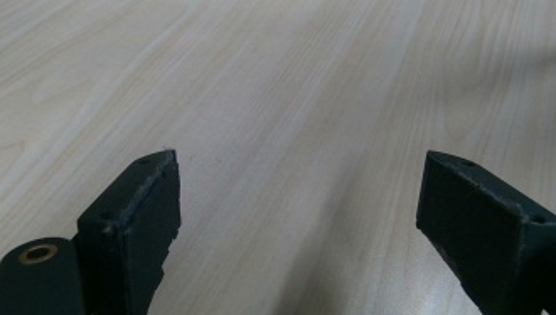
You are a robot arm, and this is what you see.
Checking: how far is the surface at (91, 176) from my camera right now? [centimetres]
14.7 centimetres

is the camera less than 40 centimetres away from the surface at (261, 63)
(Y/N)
Y

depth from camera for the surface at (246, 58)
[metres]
0.193 metres

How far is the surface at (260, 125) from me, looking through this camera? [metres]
0.169 metres

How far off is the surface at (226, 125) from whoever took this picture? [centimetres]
16.8 centimetres

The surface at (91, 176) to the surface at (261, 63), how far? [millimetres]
99 millimetres

